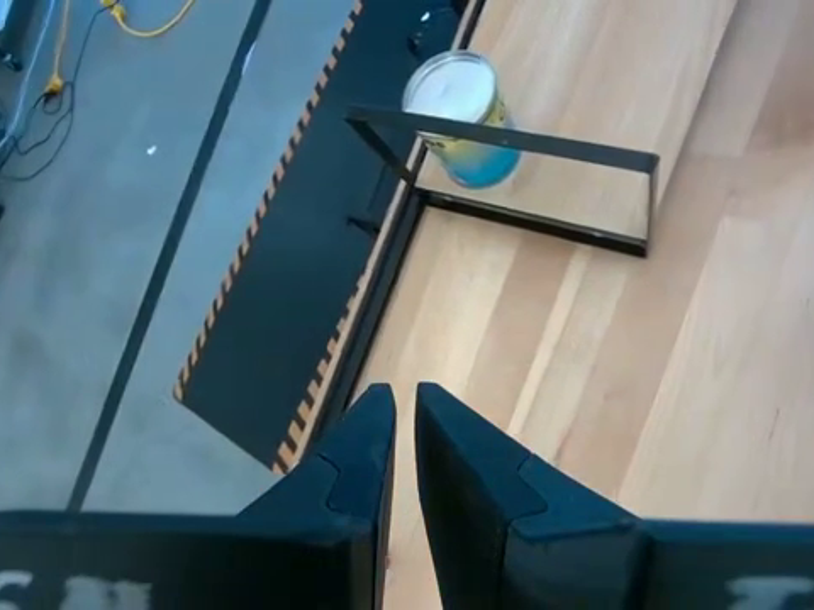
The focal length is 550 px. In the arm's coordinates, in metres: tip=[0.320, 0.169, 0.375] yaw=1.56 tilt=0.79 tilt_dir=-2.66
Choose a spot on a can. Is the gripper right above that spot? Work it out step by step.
Can: pixel (451, 90)
Where the gripper would land: (570, 471)
Error right in the image ≈ -0.034 m
Error up in the image ≈ 0.260 m
Image right, in the arm's axes = (cos(yaw), sin(yaw)) = (cos(1.56), sin(1.56)) = (0.011, 1.000)
Image up, in the arm's axes = (-sin(yaw), cos(yaw)) = (-1.000, 0.011)
Move = error right * image right + error up * image up = -0.034 * (0.011, 1.000) + 0.260 * (-1.000, 0.011) = (-0.260, -0.031) m
Target = tip + move = (0.320, 0.169) + (-0.260, -0.031) = (0.060, 0.138) m
Distance to move = sqrt((-0.260)^2 + (-0.031)^2) = 0.262 m
Lined up (within 0.02 m)? 0.262 >= 0.02, so no
